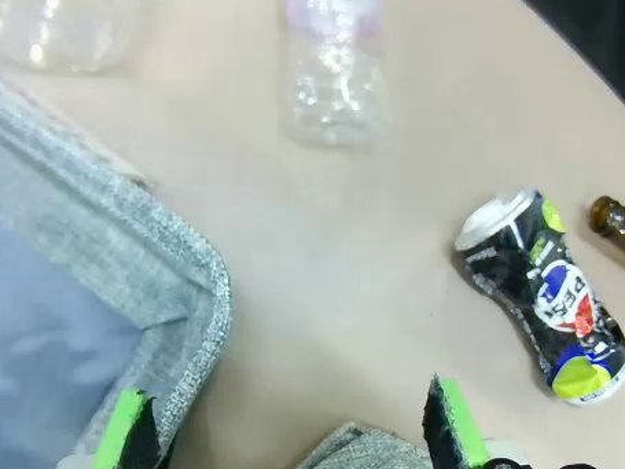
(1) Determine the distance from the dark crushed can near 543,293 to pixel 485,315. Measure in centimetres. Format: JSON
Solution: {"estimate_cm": 4.5}
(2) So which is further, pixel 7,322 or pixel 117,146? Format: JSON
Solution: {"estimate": "pixel 117,146"}
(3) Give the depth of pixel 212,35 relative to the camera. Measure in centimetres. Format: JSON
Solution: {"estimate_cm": 28.1}
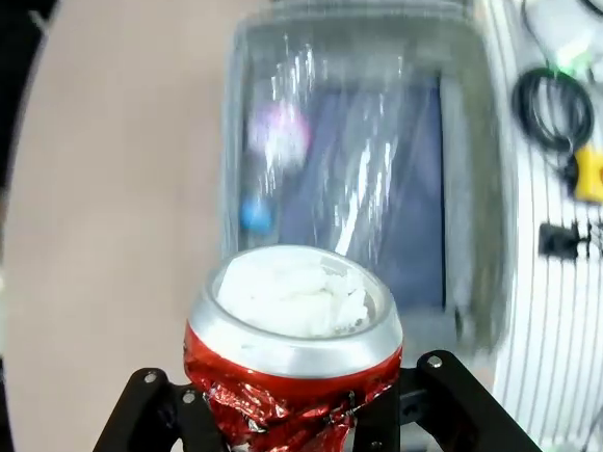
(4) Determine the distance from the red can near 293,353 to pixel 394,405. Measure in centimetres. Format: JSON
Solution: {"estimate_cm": 3.4}
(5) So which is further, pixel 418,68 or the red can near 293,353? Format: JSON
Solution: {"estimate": "pixel 418,68"}
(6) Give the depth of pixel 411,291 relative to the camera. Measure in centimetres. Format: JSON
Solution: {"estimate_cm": 35.2}
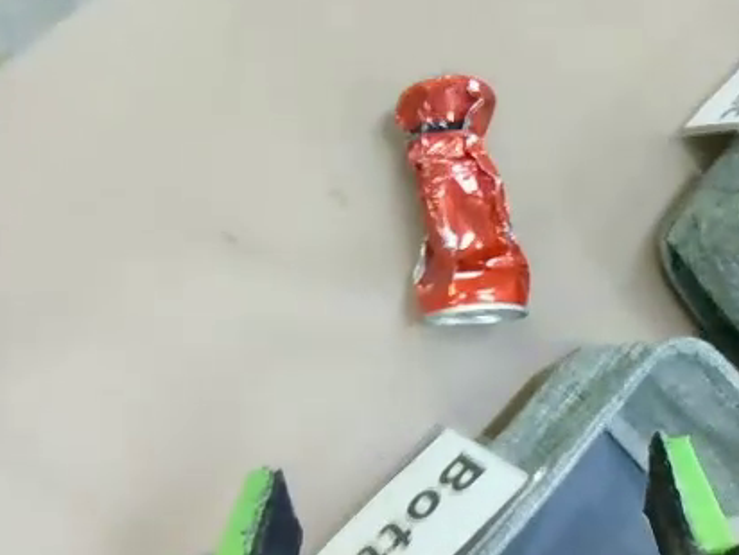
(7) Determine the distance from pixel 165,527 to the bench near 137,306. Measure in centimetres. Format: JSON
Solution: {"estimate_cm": 10.7}
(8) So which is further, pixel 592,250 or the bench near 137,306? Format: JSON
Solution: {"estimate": "pixel 592,250"}
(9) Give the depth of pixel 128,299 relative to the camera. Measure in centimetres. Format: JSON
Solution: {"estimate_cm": 30.7}
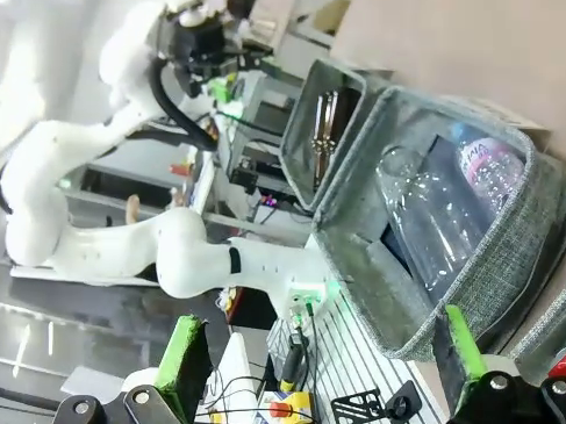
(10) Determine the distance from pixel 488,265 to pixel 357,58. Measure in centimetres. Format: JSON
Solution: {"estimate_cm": 61.9}
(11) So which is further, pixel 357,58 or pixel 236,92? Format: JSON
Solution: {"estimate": "pixel 236,92"}
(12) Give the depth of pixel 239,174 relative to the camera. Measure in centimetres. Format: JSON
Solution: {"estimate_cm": 237.2}
